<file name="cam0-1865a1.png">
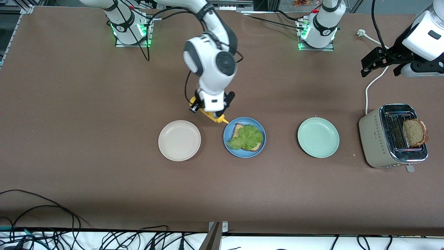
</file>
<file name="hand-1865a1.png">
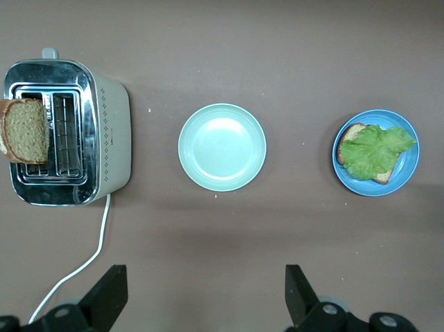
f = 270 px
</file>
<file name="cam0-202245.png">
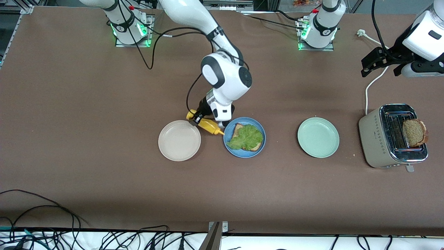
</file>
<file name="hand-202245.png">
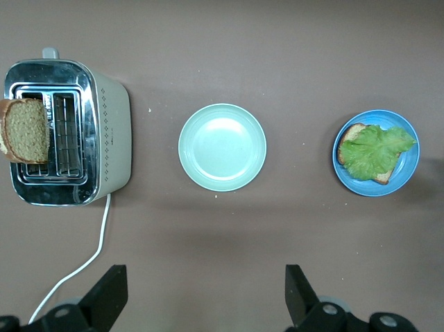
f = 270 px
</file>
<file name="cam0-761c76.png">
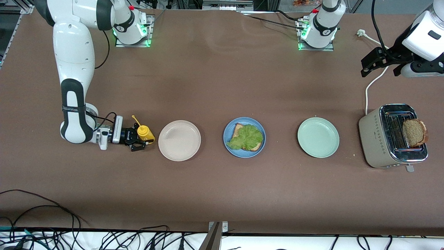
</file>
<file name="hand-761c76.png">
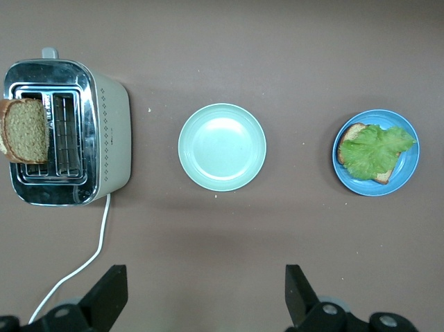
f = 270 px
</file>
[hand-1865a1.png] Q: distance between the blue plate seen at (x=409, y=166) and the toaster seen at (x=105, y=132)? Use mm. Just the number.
652
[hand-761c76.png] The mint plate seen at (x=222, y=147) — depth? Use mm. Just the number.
622
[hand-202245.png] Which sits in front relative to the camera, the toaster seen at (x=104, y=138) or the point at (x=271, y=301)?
toaster seen at (x=104, y=138)
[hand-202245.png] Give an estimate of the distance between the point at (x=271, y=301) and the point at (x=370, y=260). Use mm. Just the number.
267
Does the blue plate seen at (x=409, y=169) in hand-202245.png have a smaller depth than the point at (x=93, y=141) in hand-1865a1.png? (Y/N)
N
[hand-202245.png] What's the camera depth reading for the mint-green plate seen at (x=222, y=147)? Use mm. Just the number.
622
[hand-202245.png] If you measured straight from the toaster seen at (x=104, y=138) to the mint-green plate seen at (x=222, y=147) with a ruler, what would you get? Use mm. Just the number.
255
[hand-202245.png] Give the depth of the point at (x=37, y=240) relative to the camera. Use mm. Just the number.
659
